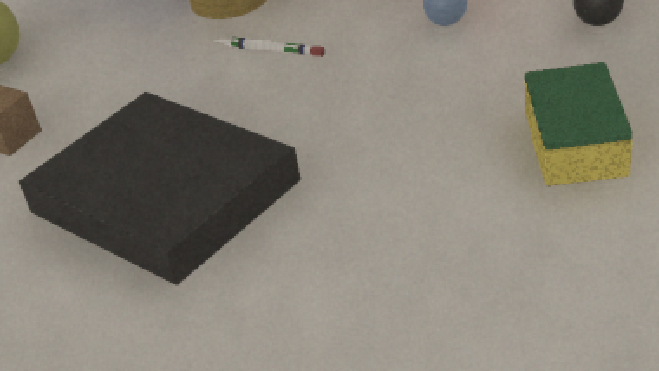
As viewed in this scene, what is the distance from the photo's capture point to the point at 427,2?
92.2 centimetres

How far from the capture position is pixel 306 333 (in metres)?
0.674

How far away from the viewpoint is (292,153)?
2.556 feet

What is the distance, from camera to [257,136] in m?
0.795

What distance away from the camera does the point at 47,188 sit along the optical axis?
78.1 cm

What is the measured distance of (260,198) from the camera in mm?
767

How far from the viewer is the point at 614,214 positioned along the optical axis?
0.722 metres

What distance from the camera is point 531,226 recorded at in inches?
28.50
